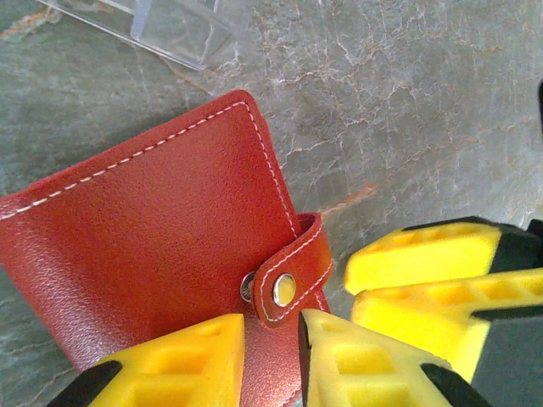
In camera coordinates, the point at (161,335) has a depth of 0.083 metres.
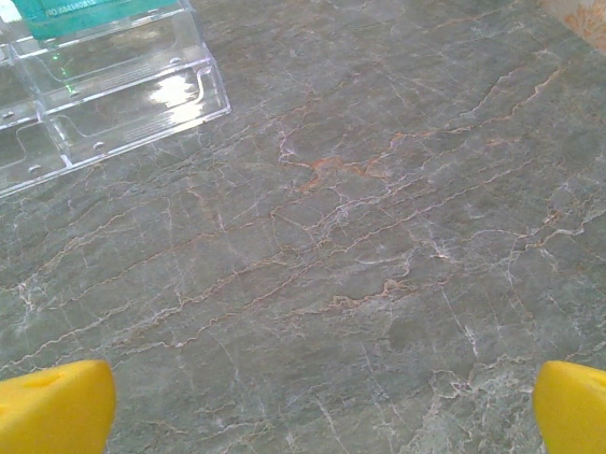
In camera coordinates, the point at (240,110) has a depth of 0.269 metres.
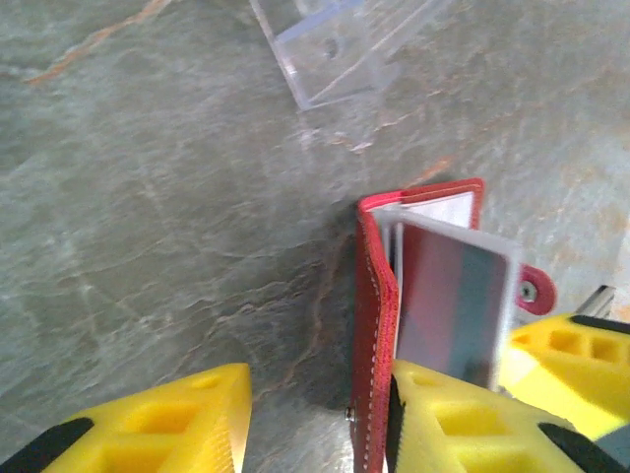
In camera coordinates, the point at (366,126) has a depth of 0.139 metres.
